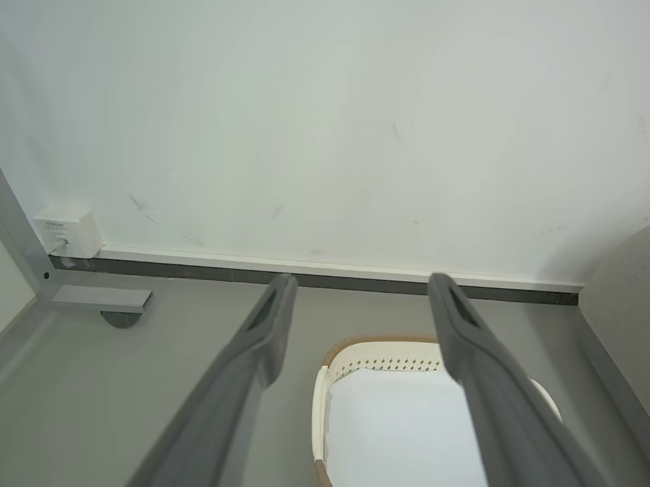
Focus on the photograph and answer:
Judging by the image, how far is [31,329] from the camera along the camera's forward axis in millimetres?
634

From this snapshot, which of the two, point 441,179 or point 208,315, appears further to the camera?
point 208,315

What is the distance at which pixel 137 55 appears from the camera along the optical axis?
1.745 feet

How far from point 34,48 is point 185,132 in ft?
0.798

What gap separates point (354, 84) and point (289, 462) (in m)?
0.591

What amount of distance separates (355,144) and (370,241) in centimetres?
21.1

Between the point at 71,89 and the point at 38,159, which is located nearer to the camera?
the point at 71,89

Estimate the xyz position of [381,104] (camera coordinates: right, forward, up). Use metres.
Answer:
(0.094, 0.546, 0.229)

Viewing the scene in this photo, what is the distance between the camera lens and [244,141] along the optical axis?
59.9 centimetres

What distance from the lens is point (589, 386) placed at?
0.590 m

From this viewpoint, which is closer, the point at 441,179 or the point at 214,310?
the point at 441,179

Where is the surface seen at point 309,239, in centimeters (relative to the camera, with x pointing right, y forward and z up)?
(-3.2, 71.4, 0.8)

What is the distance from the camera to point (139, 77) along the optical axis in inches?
21.68

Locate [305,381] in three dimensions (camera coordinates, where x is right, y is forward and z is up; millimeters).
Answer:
(-34, 589, -248)

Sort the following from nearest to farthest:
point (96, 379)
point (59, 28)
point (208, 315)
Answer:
point (59, 28) → point (96, 379) → point (208, 315)

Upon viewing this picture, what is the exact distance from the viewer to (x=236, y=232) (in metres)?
0.712

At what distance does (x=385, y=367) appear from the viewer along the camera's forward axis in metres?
0.517

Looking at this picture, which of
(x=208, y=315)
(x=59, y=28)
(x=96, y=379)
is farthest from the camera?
(x=208, y=315)

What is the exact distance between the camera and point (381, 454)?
42.5 cm

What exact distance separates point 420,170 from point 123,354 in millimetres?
643

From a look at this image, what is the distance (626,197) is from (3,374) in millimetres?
1196

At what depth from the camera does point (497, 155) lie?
0.578m

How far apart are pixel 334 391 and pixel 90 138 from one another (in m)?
0.601
